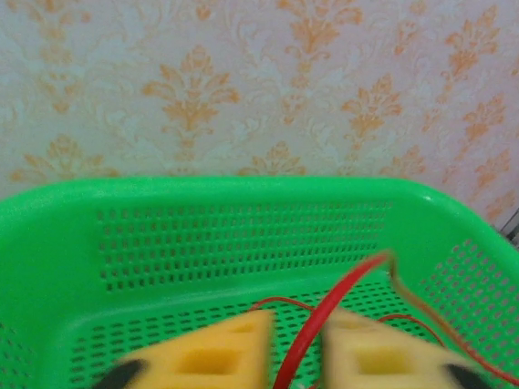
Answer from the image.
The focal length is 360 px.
Which one is less far from the gripper tips: the green basket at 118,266 or the wallpaper at 440,81?

It's the green basket that's closer.

